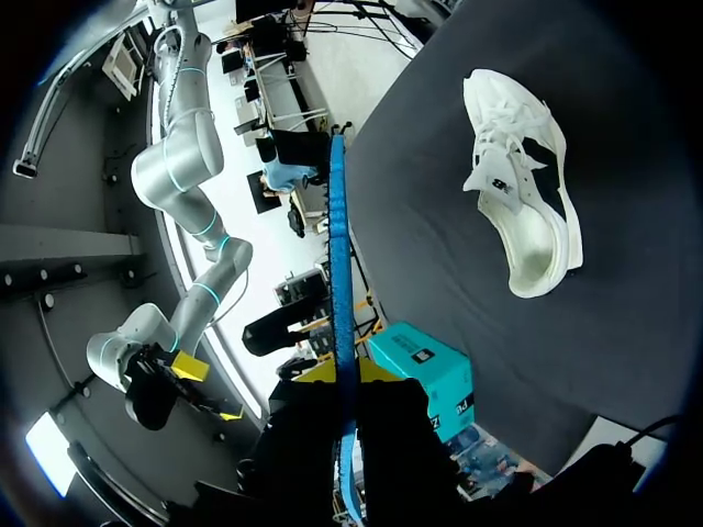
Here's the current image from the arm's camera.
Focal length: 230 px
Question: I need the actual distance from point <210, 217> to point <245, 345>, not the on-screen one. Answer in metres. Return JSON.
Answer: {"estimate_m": 1.993}

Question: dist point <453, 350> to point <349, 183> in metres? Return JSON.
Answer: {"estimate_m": 0.693}

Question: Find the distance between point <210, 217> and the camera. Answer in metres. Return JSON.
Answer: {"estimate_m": 0.492}

